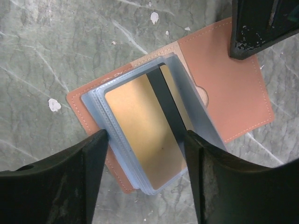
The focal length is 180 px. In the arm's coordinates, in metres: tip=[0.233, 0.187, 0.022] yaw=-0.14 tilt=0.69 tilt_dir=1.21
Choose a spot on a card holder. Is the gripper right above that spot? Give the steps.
Card holder: at (233, 93)
Where the gripper would land: (149, 131)
Offset right in the image: about 0.080 m
Offset up in the image: about 0.027 m
Image right, in the arm's axes = (cos(yaw), sin(yaw)) = (cos(-0.14), sin(-0.14)) = (0.990, -0.140)
Image up, in the arm's axes = (-sin(yaw), cos(yaw)) = (0.140, 0.990)
Move = offset right * image right + offset up * image up = 0.080 * (0.990, -0.140) + 0.027 * (0.140, 0.990) = (0.083, 0.016) m
New position = tip + move = (0.233, 0.187) + (0.083, 0.016) = (0.316, 0.203) m
Distance to move = sqrt(0.083^2 + 0.016^2) = 0.085 m
Lined up (within 0.02 m)? 0.085 >= 0.02, so no
